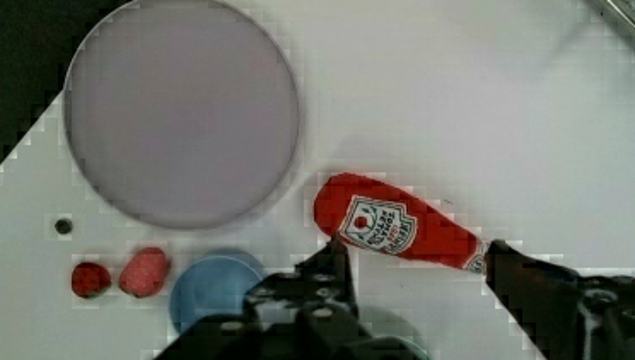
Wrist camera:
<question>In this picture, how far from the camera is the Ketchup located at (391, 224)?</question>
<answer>About 20.4 in</answer>
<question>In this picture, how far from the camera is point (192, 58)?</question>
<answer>About 21.4 in</answer>
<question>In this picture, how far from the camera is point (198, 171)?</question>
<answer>About 21.6 in</answer>
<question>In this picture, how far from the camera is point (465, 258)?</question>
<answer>About 20.7 in</answer>
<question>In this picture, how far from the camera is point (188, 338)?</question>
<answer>About 4.0 in</answer>
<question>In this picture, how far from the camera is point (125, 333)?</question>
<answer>About 22.2 in</answer>
